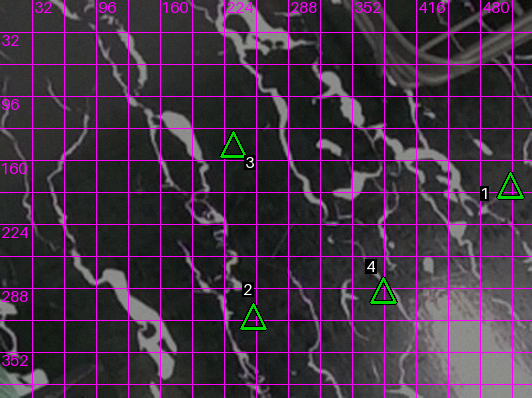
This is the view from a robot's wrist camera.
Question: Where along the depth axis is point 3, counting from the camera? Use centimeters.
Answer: ~36.1 cm.

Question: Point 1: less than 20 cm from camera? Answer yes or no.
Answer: No.

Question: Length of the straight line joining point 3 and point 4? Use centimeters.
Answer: ~9.2 cm.

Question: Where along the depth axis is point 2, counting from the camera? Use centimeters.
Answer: ~34.7 cm.

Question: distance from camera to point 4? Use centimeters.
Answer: ~34.8 cm.

